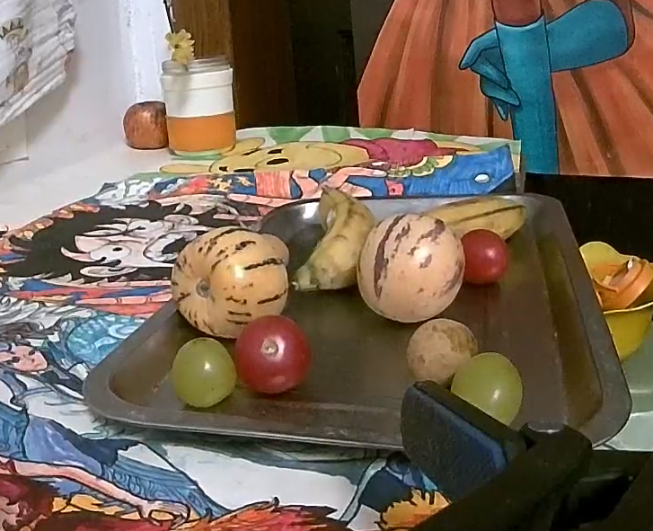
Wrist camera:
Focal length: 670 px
The distance between the lens and the spot at pixel (29,67) is 60.6 cm.
The distance between the lens and the spot at pixel (71,216) is 52.1 cm.
The distance between the lens and the spot at pixel (468,300) is 33.6 cm.
The distance between the lens and the spot at pixel (54,30) is 63.9 cm.
The distance between the lens and the spot at pixel (52,526) is 18.6 cm.
